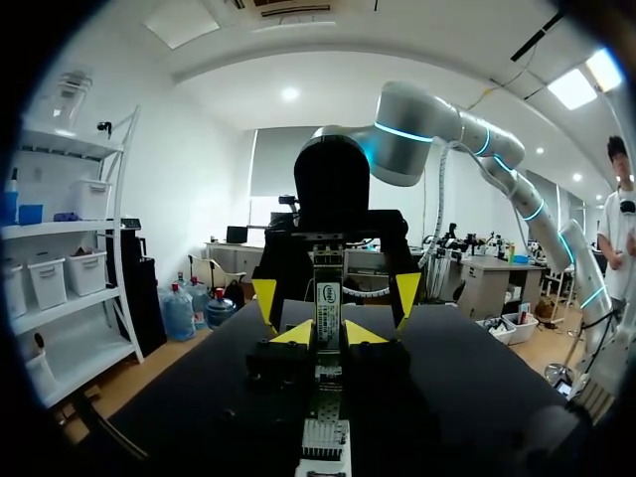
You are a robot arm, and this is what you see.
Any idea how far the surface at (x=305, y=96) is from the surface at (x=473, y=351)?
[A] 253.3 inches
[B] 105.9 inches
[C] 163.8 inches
B
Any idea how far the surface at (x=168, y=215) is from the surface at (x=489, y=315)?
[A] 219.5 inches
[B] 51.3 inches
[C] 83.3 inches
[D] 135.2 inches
D
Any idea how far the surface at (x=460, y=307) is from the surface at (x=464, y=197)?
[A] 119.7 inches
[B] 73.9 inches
B
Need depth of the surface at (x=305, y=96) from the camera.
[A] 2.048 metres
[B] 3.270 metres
A
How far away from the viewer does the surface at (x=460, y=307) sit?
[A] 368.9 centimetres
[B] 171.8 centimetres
B
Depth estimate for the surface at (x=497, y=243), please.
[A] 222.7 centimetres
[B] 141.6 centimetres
A
